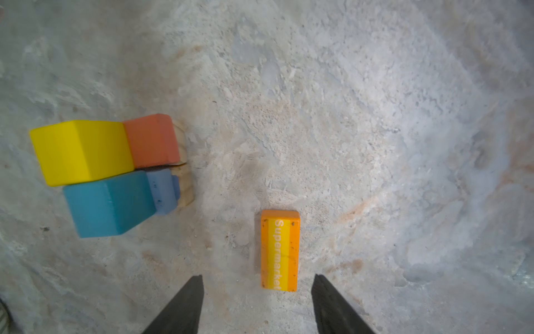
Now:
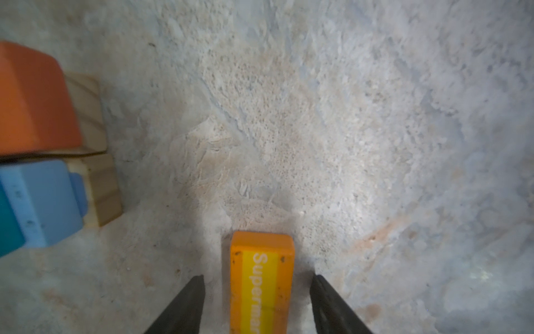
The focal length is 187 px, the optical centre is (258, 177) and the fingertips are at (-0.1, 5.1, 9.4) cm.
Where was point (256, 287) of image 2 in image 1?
[277, 242]
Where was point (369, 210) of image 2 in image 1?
[349, 194]
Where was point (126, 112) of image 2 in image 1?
[198, 139]
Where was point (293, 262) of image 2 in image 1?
[300, 227]
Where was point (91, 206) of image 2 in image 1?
[182, 194]
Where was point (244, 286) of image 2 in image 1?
[269, 241]
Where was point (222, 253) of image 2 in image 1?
[255, 224]
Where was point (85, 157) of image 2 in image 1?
[180, 166]
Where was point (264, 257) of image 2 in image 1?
[281, 222]
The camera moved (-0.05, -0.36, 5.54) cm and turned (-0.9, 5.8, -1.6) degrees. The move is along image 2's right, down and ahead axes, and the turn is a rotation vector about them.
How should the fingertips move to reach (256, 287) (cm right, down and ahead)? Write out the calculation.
Same point in image 1: (277, 242)
Lens distortion: small
Without the rotation = (277, 242) rotated by (0.9, -5.8, 1.6) degrees = (256, 239)
Shift in y = 239 − 287 = -48 px
Pixels from centre = 239 − 177 = 62 px
Depth = (focal length × move down − pixels from centre × move ahead) ÷ shift = (187 × (-0.36) − 62 × 5.54) ÷ (-48) = (-67.32 − 343.48) ÷ (-48) = -410.8 ÷ (-48) = 8.6 cm
Right of the camera ≈ -0.1 cm
Down from the camera ≈ 4.7 cm
From the fingertips = (right, down, depth) − fingertips = (-0.1, 4.7, 8.6) − (-0.1, 5.1, 9.4) = (0.0, -0.4, -0.8) cm
Between the fingers? yes
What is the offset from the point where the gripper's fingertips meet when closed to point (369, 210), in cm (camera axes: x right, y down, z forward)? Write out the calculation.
Same point in image 1: (349, 194)
Lens distortion: small
Without the rotation = (349, 194) rotated by (0.9, -5.8, 1.6) degrees = (326, 193)
Shift in x = 326 − 369 = -43 px
Pixels from centre = 326 − 258 = 68 px
Depth = (focal length × move right − pixels from centre × move ahead) ÷ shift = (187 × (-0.05) − 68 × 5.54) ÷ (-43) = (-9.35 − 376.72) ÷ (-43) = -386.07 ÷ (-43) = 9.0 cm
Right of the camera = (x − centre x) × depth ÷ focal length = (369 − 258) × 9.0 ÷ 187 = 5.3 cm
Down from the camera = (y − centre y) × depth ÷ focal length = (210 − 177) × 9.0 ÷ 187 = 1.6 cm
From the fingertips = (right, down, depth) − fingertips = (5.3, 1.6, 9.0) − (-0.1, 5.1, 9.4) = (5.4, -3.5, -0.4) cm
Between the fingers? no
